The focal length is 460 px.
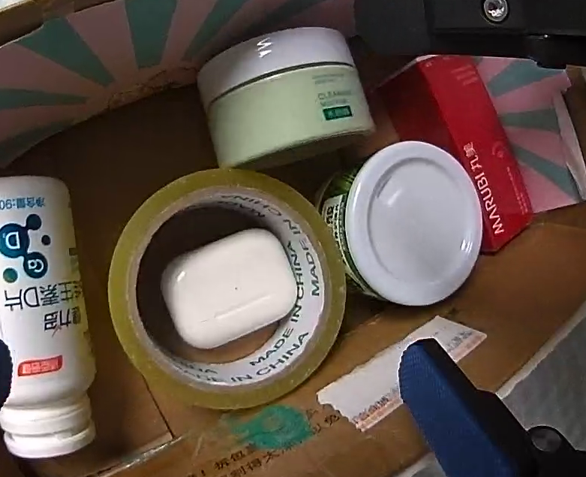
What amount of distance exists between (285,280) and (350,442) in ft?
0.27

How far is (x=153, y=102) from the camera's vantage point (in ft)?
0.66

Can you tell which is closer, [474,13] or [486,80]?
[474,13]

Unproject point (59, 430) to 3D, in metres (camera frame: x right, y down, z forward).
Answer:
(-0.083, 0.074, 0.146)

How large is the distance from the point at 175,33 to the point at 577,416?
14.74 inches

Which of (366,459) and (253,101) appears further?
(253,101)

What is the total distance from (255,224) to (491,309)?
0.11 metres

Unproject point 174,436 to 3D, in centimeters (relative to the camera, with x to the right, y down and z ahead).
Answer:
(-5.2, 9.4, 19.9)

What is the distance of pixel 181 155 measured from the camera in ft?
0.67

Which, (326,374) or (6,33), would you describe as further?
(326,374)

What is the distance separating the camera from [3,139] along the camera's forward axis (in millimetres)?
155

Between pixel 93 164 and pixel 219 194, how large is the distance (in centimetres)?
6.3

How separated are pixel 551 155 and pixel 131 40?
206 millimetres

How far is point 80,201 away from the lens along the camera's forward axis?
0.618 feet

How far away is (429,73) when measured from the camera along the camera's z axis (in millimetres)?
214

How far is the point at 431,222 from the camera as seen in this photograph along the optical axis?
0.634 ft

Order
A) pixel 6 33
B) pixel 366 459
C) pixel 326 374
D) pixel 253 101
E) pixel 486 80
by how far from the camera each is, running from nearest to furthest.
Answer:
pixel 6 33 → pixel 366 459 → pixel 253 101 → pixel 326 374 → pixel 486 80

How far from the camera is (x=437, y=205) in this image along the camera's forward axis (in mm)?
194

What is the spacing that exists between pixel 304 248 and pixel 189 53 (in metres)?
0.09

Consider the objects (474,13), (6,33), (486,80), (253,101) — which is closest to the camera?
(474,13)

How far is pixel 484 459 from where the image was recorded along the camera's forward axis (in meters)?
0.08

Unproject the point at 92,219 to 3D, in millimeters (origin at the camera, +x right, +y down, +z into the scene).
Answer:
(-88, -8, 190)

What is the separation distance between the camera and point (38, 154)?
7.14 inches
